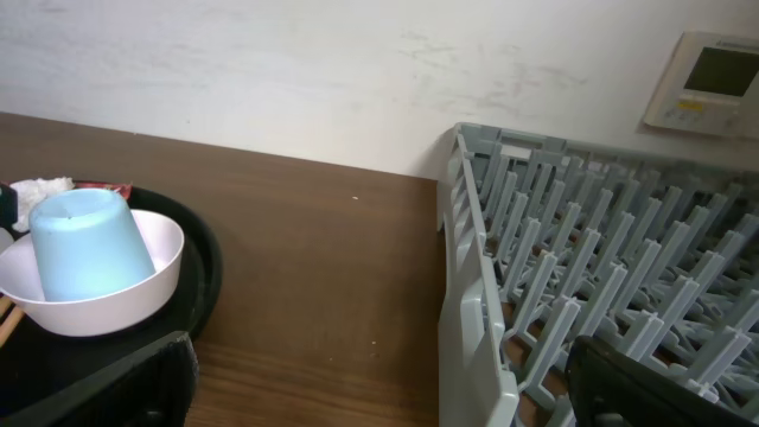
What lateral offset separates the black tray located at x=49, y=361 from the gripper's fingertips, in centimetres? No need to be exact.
Roughly 23 centimetres left for the black tray located at x=49, y=361.

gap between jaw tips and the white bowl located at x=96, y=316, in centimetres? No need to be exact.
The fingertips are 27 centimetres from the white bowl located at x=96, y=316.

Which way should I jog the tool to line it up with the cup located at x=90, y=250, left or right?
For the cup located at x=90, y=250, it's left.

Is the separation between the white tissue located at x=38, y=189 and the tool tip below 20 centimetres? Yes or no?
no

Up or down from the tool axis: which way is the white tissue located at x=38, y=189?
To aim directly at the white tissue located at x=38, y=189, the end effector must shift, in its own frame, down.

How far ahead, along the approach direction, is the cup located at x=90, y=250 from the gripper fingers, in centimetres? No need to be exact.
16 centimetres ahead.

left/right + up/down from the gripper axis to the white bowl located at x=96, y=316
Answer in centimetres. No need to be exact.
The sideways and vertical offset from the gripper's axis to the white bowl located at x=96, y=316 is 20 centimetres left and 11 centimetres down.

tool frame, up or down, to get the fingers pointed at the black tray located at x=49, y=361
To aim directly at the black tray located at x=49, y=361, the end effector must shift, in its own frame, down.

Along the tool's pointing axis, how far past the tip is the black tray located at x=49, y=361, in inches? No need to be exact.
Something like 5 inches.

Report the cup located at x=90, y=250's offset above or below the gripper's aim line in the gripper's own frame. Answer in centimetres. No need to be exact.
For the arm to point straight at the cup located at x=90, y=250, its up/down shift in the tool frame is 6 centimetres down.

